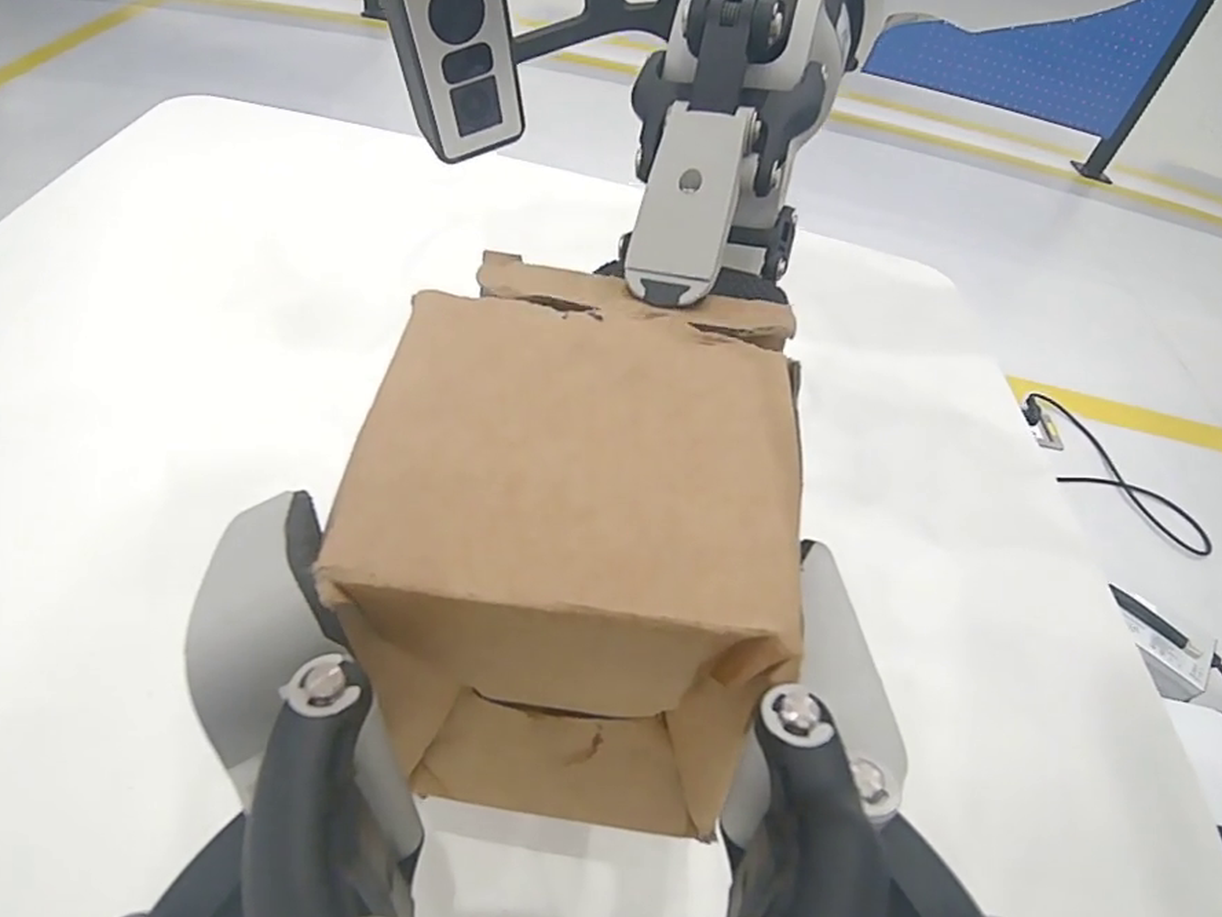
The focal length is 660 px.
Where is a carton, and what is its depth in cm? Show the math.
Position in the image: (566, 472)
Endpoints: (335, 500), (800, 586)
Apparent size = √((800 - 335)² + (586 - 500)²) = 473 px
Actual size ≈ 7.0 cm
Distance = focal length × actual size / apparent size = 660 × 7.0 / 473 = 9.8 cm
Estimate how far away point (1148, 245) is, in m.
2.202
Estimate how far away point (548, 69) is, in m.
2.406
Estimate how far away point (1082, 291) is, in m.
1.902
